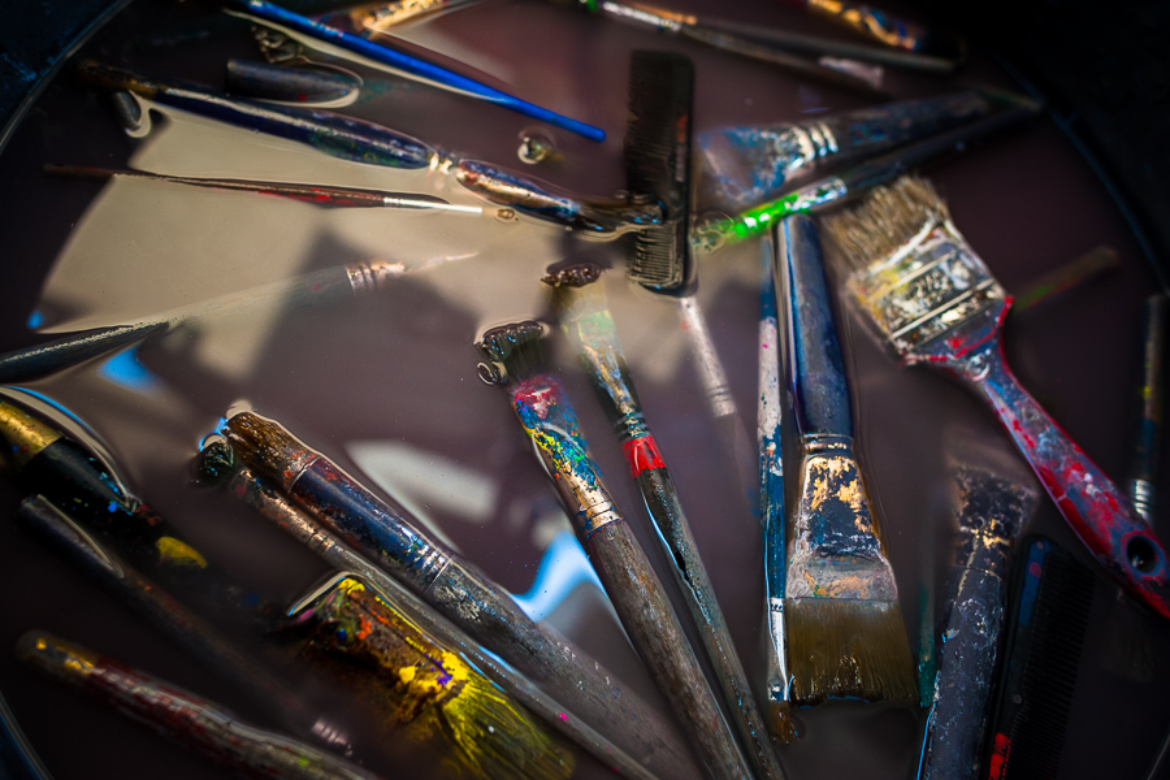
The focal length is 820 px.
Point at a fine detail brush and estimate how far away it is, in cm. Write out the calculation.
Location: (377, 150)
Edge pixels: (77, 68), (654, 220)
Span in the image = √((654 − 77)² + (220 − 68)²) = 597 px
Real span ≈ 21.3 cm
Distance from the camera = focal length × real span / span in the image = 820 × 21.3 / 597 = 29.3 cm
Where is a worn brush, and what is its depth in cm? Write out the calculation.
Location: (772, 499)
Edge pixels: (765, 238), (784, 741)
Span in the image = √((784 − 765)² + (741 − 238)²) = 503 px
Real span ≈ 16.3 cm
Distance from the camera = focal length × real span / span in the image = 820 × 16.3 / 503 = 26.6 cm
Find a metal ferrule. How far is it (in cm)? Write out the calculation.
Location: (926, 287)
Edge pixels: (865, 310), (986, 265)
Span in the image = √((986 − 865)² + (310 − 265)²) = 129 px
Real span ≈ 4.7 cm
Distance from the camera = focal length × real span / span in the image = 820 × 4.7 / 129 = 29.9 cm
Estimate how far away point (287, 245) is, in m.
0.280
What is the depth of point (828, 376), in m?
0.277
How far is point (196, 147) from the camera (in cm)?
28.8
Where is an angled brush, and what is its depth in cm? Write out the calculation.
Location: (658, 493)
Edge pixels: (568, 267), (771, 774)
Span in the image = √((771 − 568)² + (774 − 267)²) = 546 px
Real span ≈ 17.6 cm
Distance from the camera = focal length × real span / span in the image = 820 × 17.6 / 546 = 26.4 cm
